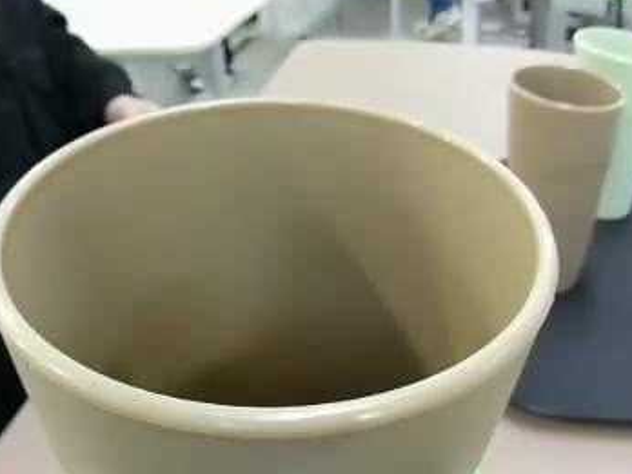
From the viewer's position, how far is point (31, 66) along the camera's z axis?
0.575 metres

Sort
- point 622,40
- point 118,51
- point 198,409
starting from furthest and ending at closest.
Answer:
point 118,51, point 622,40, point 198,409

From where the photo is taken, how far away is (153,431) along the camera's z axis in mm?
62

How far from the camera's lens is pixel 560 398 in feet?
1.355

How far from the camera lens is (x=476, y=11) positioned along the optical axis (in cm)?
213.4

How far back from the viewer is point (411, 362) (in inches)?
4.98

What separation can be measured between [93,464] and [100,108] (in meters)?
0.620

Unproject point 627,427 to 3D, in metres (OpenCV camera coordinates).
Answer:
(0.207, 0.121, 0.392)

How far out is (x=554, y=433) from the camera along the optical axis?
1.287 feet

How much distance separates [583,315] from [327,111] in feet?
1.404

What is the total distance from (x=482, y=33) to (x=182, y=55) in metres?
2.914

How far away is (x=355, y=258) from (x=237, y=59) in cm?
383.0

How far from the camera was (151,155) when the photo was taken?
109 mm

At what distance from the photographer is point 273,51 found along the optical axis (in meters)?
3.811

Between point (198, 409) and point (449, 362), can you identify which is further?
point (449, 362)

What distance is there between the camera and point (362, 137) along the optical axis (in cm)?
11.4

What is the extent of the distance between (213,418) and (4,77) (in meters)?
0.564

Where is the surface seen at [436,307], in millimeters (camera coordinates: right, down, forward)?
(22, 12, 117)

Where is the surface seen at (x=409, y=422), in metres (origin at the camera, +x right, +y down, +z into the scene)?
(0.010, 0.018, 0.065)

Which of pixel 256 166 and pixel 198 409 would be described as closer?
pixel 198 409

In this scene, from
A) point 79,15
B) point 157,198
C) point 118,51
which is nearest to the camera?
point 157,198

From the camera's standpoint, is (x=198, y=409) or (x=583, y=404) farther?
(x=583, y=404)

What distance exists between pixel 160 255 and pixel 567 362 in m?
0.393
